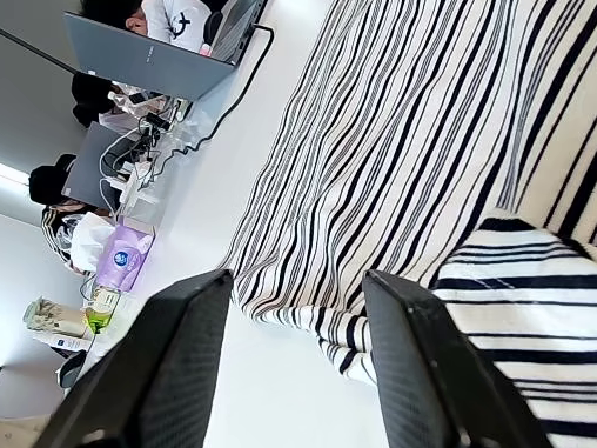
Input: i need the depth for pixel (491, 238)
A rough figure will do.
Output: Approx. 12 centimetres.
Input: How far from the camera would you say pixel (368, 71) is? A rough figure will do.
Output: Approx. 27 centimetres.
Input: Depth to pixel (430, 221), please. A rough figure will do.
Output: Approx. 16 centimetres.
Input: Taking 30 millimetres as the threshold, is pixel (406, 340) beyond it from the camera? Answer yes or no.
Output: Yes.
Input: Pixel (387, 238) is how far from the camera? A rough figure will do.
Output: Approx. 18 centimetres.
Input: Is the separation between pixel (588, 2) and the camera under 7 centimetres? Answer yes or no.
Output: No.
